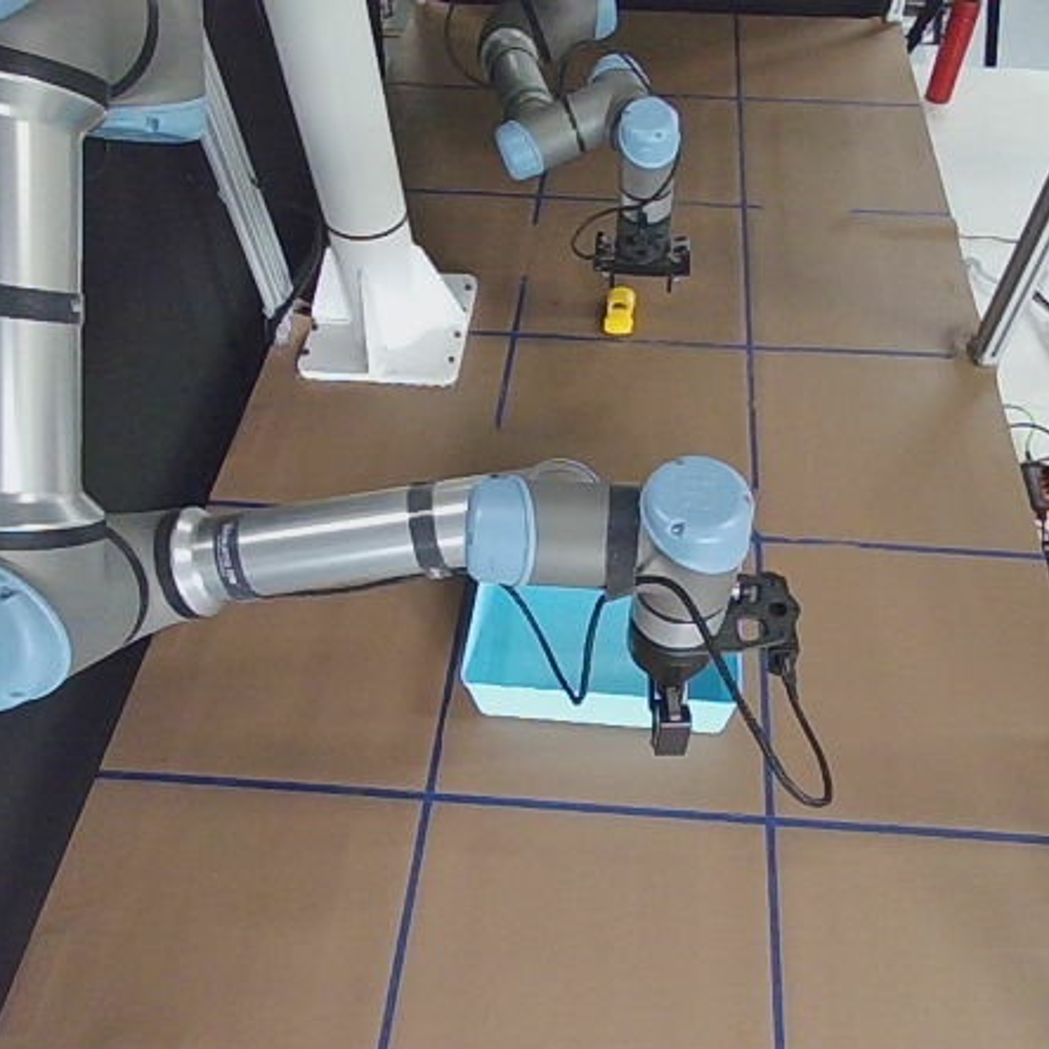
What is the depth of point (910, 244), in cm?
163.0
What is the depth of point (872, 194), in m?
1.72
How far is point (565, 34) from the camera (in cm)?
143.6
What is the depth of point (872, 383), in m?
1.42
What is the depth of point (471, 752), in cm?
105.7
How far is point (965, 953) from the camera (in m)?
0.93
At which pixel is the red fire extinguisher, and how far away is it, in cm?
(958, 34), 199.5 cm
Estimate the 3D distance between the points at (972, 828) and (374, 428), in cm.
99.4
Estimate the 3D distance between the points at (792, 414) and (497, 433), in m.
0.47
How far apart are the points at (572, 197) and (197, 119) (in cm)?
111.7
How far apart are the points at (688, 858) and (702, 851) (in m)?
0.02
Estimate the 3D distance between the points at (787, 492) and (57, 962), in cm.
106.5
